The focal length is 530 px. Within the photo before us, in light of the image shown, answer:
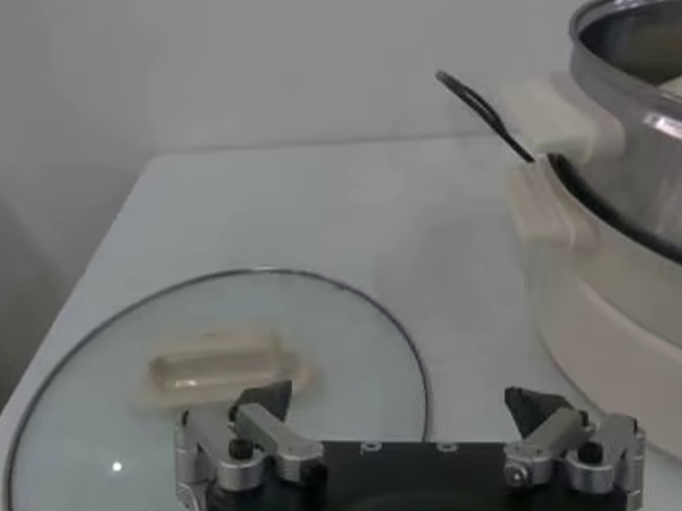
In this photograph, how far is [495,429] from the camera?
0.341 metres

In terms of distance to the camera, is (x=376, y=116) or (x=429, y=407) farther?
(x=376, y=116)

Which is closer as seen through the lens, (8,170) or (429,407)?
(429,407)

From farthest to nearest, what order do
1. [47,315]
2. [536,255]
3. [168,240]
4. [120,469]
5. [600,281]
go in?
[47,315]
[168,240]
[536,255]
[120,469]
[600,281]

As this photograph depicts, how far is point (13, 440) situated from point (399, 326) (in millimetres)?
273

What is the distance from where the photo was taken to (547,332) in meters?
0.368

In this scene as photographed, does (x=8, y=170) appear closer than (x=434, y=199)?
No

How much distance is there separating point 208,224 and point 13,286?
1.378ft

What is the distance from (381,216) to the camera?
1.764ft

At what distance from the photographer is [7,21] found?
579 millimetres

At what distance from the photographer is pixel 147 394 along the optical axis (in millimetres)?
345

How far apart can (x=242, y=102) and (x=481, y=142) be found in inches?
11.48

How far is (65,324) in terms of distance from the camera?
44.4cm

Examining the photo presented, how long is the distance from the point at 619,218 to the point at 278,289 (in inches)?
10.96

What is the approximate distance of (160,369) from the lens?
345 mm

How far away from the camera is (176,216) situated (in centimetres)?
56.1

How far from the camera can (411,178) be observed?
1.942 feet

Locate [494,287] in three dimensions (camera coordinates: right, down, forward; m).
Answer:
(0.131, 0.028, 0.446)

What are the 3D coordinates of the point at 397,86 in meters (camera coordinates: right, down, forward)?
(0.068, -0.200, 0.629)

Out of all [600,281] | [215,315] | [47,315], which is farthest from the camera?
[47,315]

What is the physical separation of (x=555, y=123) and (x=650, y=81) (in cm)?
17.2

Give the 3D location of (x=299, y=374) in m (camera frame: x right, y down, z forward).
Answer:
(-0.027, 0.079, 0.351)

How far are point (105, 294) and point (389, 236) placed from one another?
260 mm
